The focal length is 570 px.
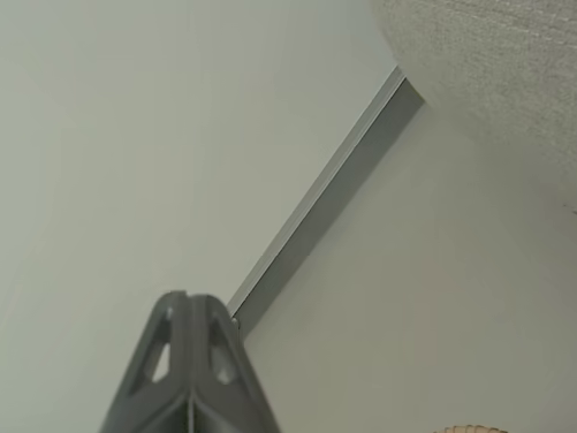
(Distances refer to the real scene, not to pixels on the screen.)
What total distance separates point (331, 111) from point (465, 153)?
0.530 feet

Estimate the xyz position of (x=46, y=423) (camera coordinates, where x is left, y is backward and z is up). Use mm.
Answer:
(379, -824, -329)

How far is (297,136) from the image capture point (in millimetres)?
734

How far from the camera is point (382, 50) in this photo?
0.718 metres

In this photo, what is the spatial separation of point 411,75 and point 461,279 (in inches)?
12.09

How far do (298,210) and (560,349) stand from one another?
35.5 cm

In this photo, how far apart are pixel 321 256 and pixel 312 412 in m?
0.223

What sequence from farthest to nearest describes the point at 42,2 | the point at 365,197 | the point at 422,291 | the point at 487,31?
the point at 365,197 → the point at 422,291 → the point at 42,2 → the point at 487,31

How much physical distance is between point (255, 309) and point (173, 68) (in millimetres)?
425

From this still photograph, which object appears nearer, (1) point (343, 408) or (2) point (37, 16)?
(2) point (37, 16)

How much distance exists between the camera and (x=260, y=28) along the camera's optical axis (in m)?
0.652

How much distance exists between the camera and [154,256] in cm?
74.5

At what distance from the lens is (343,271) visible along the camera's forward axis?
2.587 feet

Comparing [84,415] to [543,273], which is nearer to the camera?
[543,273]

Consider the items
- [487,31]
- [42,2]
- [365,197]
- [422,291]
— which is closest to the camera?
[487,31]

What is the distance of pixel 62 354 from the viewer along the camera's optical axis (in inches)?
30.33

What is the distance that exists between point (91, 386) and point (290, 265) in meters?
0.359

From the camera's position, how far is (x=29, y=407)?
79.6 centimetres

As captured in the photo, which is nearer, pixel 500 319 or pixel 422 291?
pixel 500 319

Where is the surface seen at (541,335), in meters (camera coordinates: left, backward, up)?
(-0.226, -0.561, -0.110)

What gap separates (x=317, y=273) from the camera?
82.9cm

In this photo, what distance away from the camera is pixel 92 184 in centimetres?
66.6

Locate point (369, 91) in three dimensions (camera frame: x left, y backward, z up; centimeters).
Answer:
(-9.4, -74.0, 15.0)
